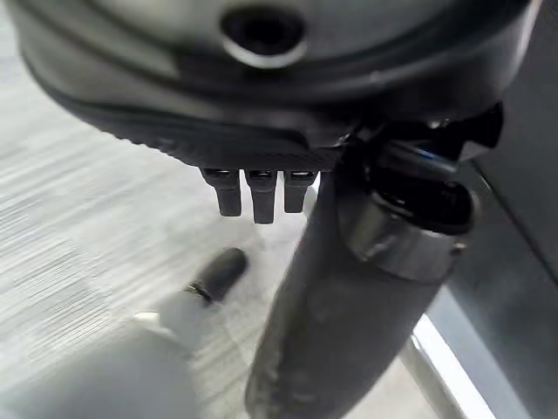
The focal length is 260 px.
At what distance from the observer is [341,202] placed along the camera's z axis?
0.208 feet

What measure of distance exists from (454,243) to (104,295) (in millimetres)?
630

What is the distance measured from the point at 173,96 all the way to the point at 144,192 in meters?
0.60

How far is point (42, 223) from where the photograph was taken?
0.52 m

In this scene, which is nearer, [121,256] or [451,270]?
[451,270]

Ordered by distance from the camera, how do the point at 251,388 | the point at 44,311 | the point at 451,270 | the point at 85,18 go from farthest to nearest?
the point at 44,311 > the point at 251,388 > the point at 451,270 > the point at 85,18

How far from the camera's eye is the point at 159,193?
57.4 centimetres

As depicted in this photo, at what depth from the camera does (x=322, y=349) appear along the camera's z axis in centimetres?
7.3

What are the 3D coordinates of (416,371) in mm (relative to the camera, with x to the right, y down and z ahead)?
(243, 296, 515)

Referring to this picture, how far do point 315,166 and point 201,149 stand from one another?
0.100ft

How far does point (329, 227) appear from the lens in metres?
0.07

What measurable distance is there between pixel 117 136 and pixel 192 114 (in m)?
0.02

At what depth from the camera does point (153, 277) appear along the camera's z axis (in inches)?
21.37

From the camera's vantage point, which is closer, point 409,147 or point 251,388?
point 409,147

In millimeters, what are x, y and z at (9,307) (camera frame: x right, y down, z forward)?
(-525, 164, 481)

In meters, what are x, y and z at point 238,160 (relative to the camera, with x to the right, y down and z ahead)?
(-0.015, -0.017, 0.074)

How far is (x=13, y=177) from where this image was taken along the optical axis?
0.52 meters

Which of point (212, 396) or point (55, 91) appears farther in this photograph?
point (212, 396)

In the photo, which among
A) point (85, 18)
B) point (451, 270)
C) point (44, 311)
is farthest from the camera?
point (44, 311)

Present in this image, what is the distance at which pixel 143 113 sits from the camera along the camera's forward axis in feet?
0.18

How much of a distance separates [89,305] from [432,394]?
68.6 centimetres

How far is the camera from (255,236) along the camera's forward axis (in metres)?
0.60

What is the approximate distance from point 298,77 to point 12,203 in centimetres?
71.8
